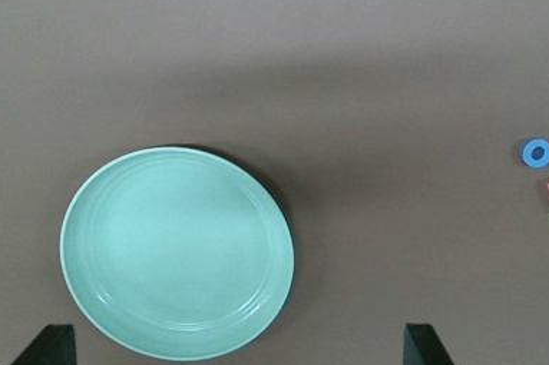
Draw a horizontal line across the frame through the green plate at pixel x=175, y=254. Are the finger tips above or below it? Below
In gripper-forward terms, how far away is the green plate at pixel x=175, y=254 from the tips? Approximately 31.6 cm
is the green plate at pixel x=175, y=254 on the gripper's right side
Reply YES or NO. NO
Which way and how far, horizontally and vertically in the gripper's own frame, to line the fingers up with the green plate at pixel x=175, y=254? Left: 7.9 cm; down: 7.8 cm
